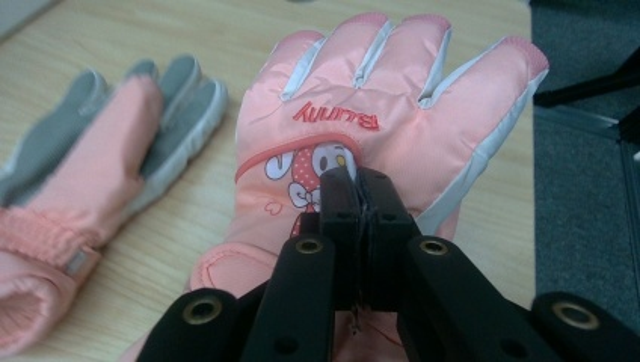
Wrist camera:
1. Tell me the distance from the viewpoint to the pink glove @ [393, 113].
That's 12.8 cm.
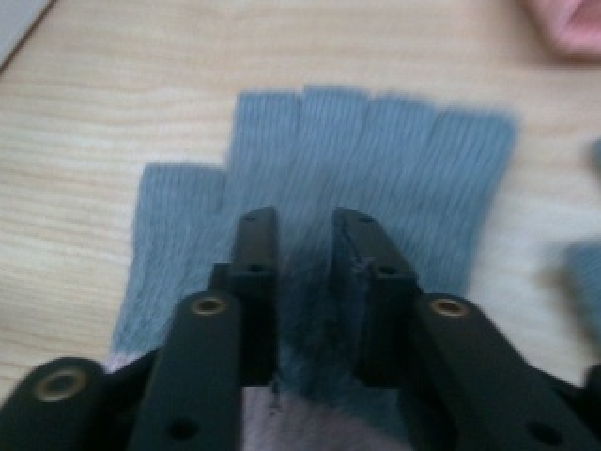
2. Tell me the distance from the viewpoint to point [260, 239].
That's 8.3 cm.
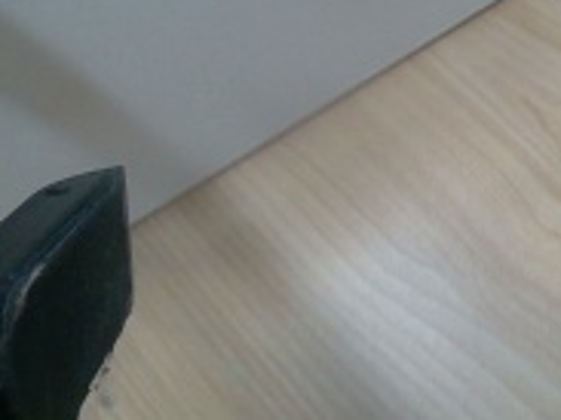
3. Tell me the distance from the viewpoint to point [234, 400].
That's 23.1 cm.
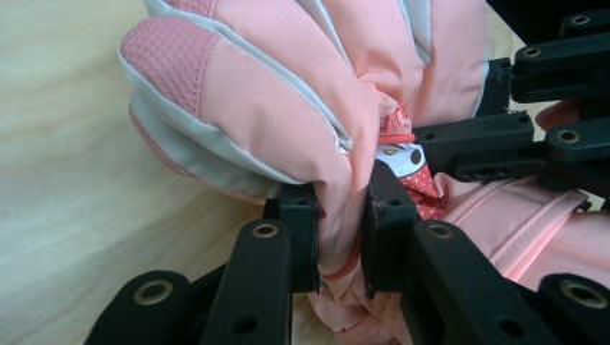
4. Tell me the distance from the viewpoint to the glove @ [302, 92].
That's 7.6 cm.
